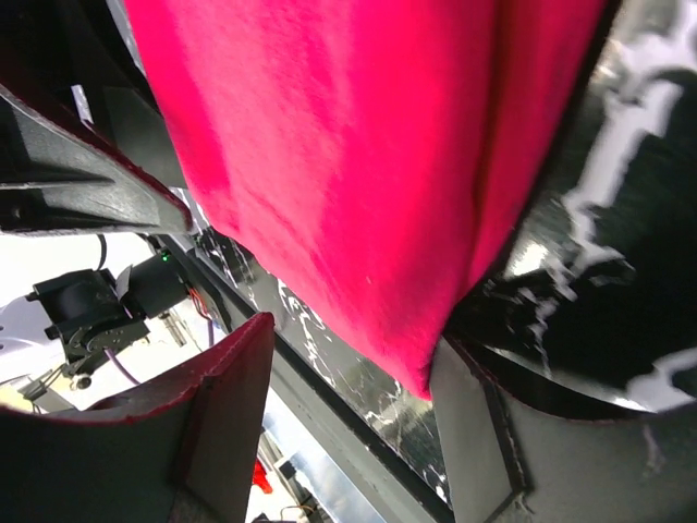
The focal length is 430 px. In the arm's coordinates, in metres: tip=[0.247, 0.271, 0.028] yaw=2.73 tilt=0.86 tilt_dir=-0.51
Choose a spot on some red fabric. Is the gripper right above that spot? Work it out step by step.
Red fabric: pixel (362, 138)
Where the gripper would land: (354, 316)
Offset right in the image: about 0.005 m
Offset up in the image: about 0.071 m
Image right, in the arm's axes = (cos(yaw), sin(yaw)) = (cos(2.73), sin(2.73)) = (-0.916, 0.400)
Image up, in the arm's axes = (-sin(yaw), cos(yaw)) = (-0.400, -0.916)
Move = offset right * image right + offset up * image up = 0.005 * (-0.916, 0.400) + 0.071 * (-0.400, -0.916) = (-0.033, -0.063) m
New position = tip + move = (0.247, 0.271) + (-0.033, -0.063) = (0.214, 0.208) m
Distance to move = sqrt((-0.033)^2 + (-0.063)^2) = 0.071 m
Lined up (within 0.02 m)? 0.071 >= 0.02, so no
